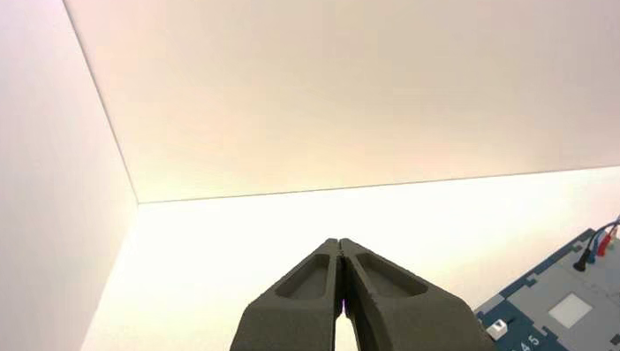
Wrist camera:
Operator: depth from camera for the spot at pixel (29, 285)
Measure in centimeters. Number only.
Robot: 41.6
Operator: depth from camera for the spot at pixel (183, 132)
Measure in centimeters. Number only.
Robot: 65.2
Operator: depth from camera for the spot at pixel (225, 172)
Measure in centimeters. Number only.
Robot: 70.9
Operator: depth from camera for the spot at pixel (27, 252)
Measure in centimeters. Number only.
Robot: 41.7
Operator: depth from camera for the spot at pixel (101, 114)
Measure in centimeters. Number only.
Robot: 60.2
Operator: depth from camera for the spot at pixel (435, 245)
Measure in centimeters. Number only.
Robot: 62.8
